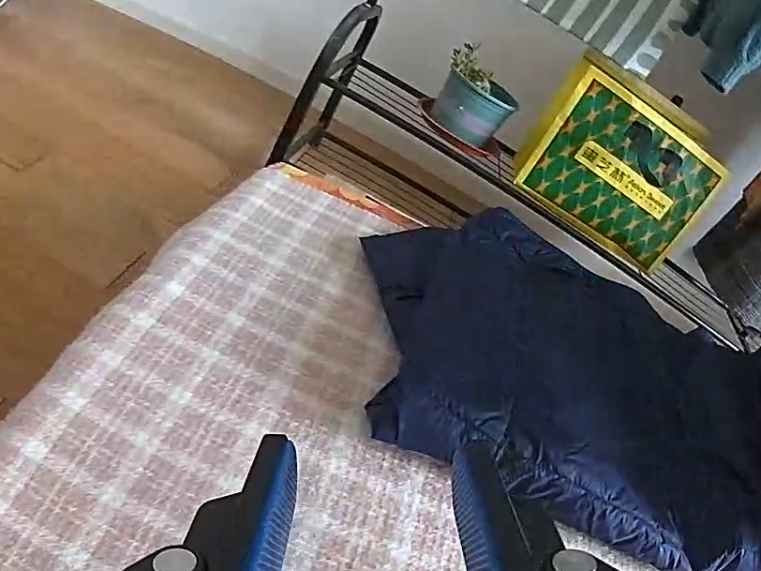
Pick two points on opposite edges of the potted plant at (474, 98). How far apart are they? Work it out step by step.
Physical span ≈ 13.4 cm
Endpoints: (448, 75), (503, 124)
Span in pixels = √((503 − 448)² + (124 − 75)²) = 74 px
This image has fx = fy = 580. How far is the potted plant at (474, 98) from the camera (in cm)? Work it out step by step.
Depth = focal length × physical span / span in pixels = 580 × 13.4 / 74 = 105.0 cm
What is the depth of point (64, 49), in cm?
113.2
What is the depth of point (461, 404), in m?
0.347
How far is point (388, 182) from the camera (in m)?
1.306
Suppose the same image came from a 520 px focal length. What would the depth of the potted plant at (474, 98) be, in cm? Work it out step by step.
Depth = focal length × physical span / span in pixels = 520 × 13.4 / 74 = 94.2 cm
